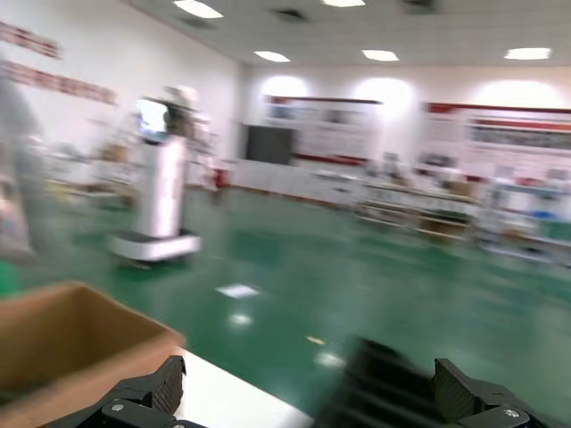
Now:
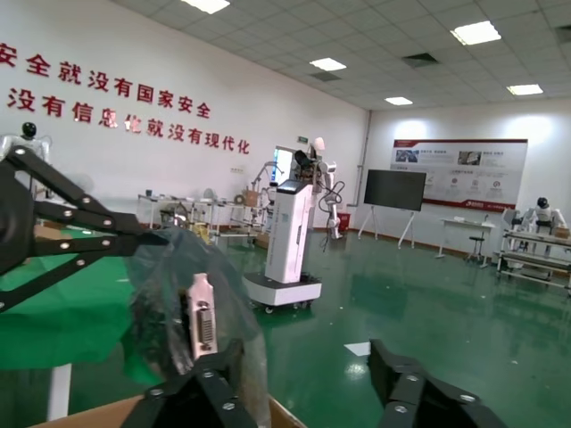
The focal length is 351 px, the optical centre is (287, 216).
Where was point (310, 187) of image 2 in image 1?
[181, 139]
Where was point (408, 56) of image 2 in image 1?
[279, 10]
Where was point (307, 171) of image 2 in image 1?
[177, 123]
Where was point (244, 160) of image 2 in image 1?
[109, 111]
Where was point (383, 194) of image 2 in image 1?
[259, 150]
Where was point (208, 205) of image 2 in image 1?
[67, 162]
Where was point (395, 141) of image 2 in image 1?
[269, 97]
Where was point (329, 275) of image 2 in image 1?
[208, 229]
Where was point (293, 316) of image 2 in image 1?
[172, 270]
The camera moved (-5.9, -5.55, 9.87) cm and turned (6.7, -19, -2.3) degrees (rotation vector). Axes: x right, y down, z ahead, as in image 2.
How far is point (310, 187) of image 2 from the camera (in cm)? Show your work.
Same point in image 1: (181, 139)
Lens distortion: small
With the camera's turn undone = (181, 139) rotated by (-6.7, 19, 2.3) degrees = (304, 182)
Disparity in x = 304 - 310 = -6 px, too small to triangulate
Depth by eye ≈ 311.5 cm
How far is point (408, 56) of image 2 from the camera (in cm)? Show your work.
Same point in image 1: (279, 10)
Lens distortion: small
With the camera's turn undone = (279, 10) rotated by (-6.7, 19, 2.3) degrees = (404, 55)
Disparity in x = 404 - 408 = -4 px, too small to triangulate
Depth by eye ≈ 523.3 cm
